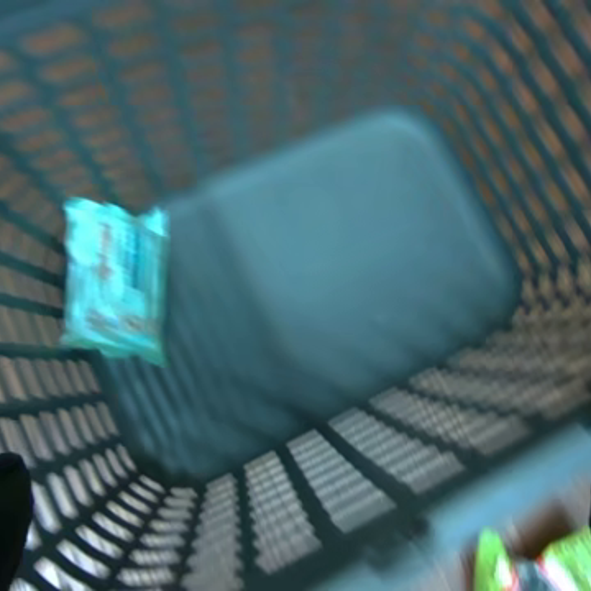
[INFO] tool tip to the green packet seen at x=114, y=238 (inches): 14.0
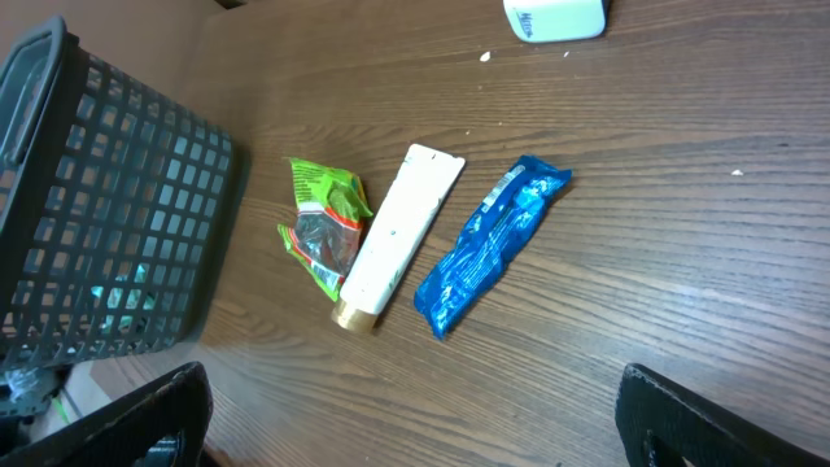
[INFO] tool tip to the green packet seen at x=320, y=240 (inches): 16.3
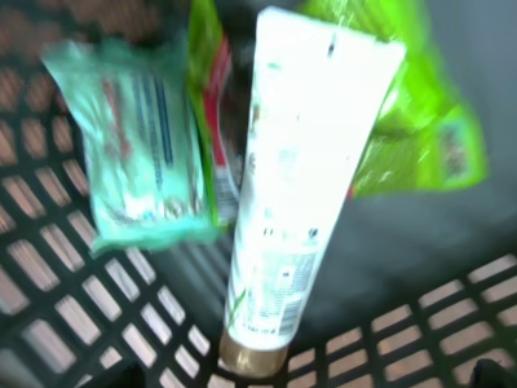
[INFO] tool tip to the green snack bag seen at x=424, y=154 (inches): 7.3
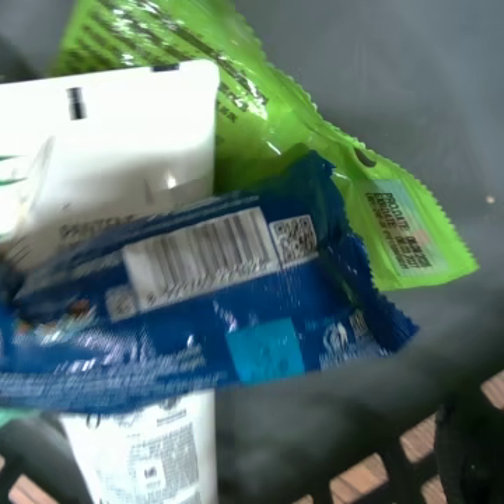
[INFO] tool tip to the green packet seen at x=123, y=32 (inches): 4.0
